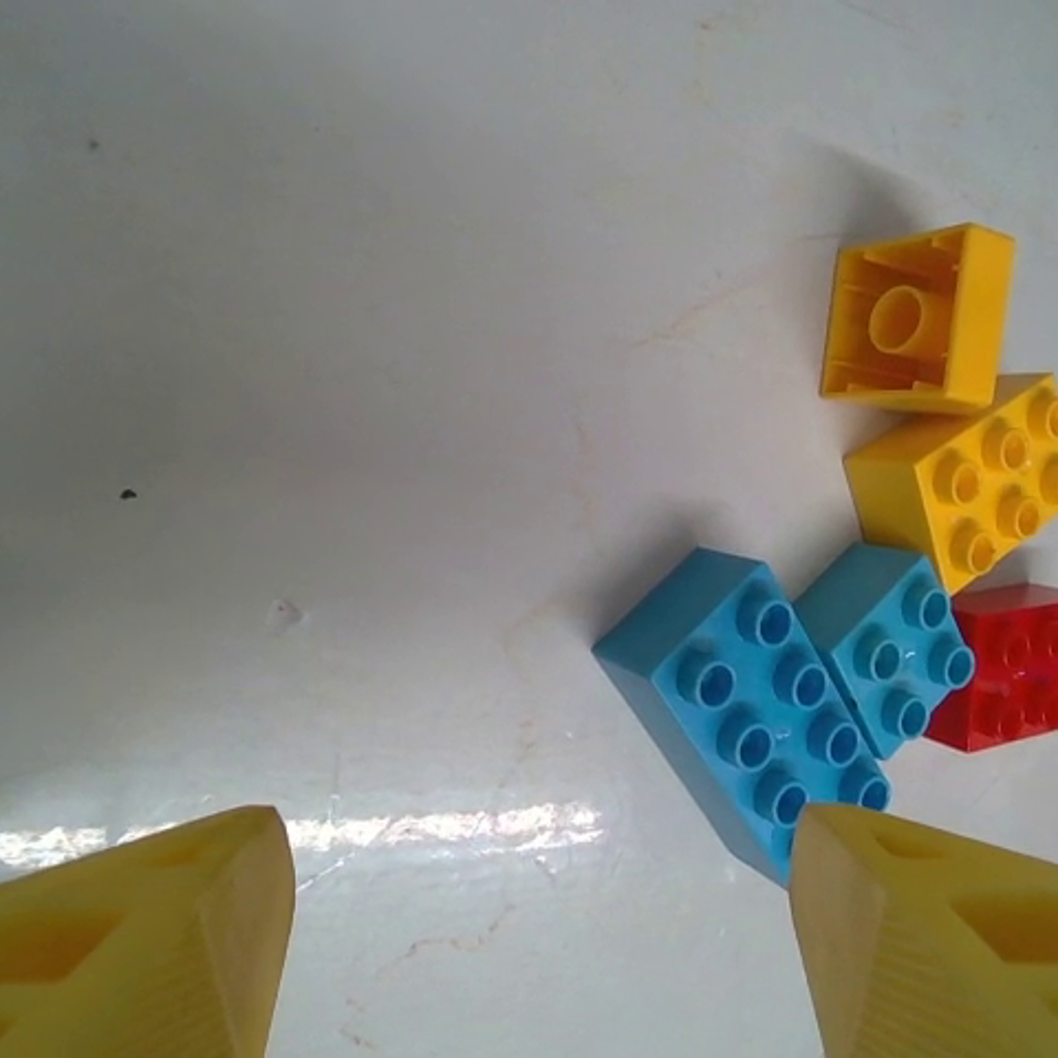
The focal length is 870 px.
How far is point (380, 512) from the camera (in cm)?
14.3
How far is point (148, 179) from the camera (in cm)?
12.1
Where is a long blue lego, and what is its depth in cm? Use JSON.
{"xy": [713, 662], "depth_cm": 14.8}
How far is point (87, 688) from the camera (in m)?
0.125
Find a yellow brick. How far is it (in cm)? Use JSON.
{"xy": [918, 298], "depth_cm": 16.7}
